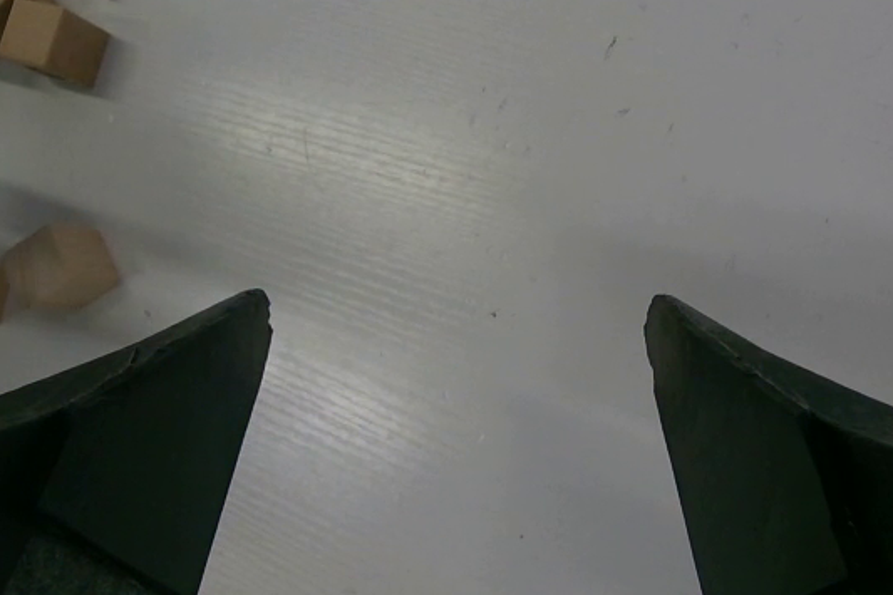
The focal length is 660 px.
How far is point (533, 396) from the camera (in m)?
0.26
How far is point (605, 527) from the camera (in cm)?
25.1
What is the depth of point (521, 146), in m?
0.28
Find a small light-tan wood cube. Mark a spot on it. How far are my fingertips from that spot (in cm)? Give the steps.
Where the fingertips would meet: pixel (455, 307), depth ≈ 14.9 cm
Small light-tan wood cube: pixel (47, 37), depth ≈ 30.0 cm
Forward = object depth - fingertip depth = 30.0 - 14.9 = 15.1 cm
Right of the fingertips ≈ -19.3 cm
Down from the fingertips ≈ -10.5 cm
Straight-line distance = sqrt(forward^2 + right^2 + down^2) = sqrt(15.1^2 + (-19.3)^2 + (-10.5)^2) = 26.7 cm
